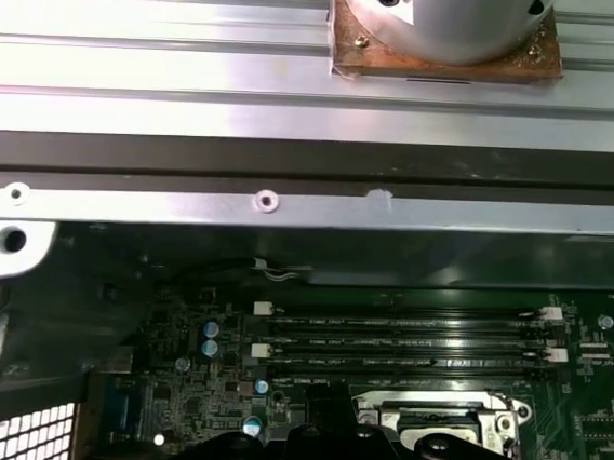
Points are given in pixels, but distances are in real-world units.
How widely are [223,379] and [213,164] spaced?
0.523 ft

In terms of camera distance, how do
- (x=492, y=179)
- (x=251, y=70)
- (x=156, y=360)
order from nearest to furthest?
(x=492, y=179) → (x=156, y=360) → (x=251, y=70)

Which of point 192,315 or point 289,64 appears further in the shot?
point 289,64

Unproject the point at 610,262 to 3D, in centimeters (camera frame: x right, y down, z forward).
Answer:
(12.2, 1.3, 17.2)

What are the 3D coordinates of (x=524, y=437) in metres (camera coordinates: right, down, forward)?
(0.111, 0.106, 0.217)

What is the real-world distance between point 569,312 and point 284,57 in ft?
0.77

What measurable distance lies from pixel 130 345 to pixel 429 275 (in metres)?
0.15

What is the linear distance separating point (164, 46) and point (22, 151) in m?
0.23

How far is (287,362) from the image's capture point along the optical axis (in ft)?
0.72

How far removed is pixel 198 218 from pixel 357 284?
0.15 m

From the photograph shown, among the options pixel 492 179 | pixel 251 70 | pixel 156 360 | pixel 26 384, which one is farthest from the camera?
pixel 251 70

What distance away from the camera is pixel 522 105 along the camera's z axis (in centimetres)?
29.3

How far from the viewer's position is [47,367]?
5.10 inches

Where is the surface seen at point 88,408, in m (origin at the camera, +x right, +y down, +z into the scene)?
(-0.096, 0.079, 0.185)

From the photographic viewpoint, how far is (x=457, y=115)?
28.9cm

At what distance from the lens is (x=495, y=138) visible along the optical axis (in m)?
0.28

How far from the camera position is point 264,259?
0.613ft

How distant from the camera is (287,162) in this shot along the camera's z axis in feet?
0.29

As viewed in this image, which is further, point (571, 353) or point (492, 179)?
point (571, 353)

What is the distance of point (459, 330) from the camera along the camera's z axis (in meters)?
0.23

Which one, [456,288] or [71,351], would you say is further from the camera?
[456,288]

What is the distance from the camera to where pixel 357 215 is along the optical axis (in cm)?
8.7

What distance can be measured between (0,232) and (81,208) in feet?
0.06
